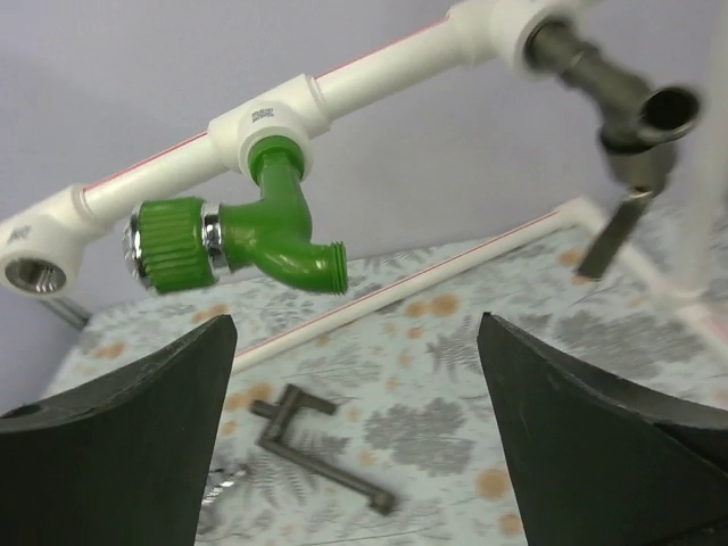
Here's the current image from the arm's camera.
If you extend the line from the green faucet located at (183,239) through the shiny silver faucet located at (645,118) beyond the shiny silver faucet located at (645,118), does it keep heading right or left horizontally? right
If the shiny silver faucet located at (645,118) were knocked straight sideways toward the farther of the photo's left and right edges, which edge would it head for, left or right? left
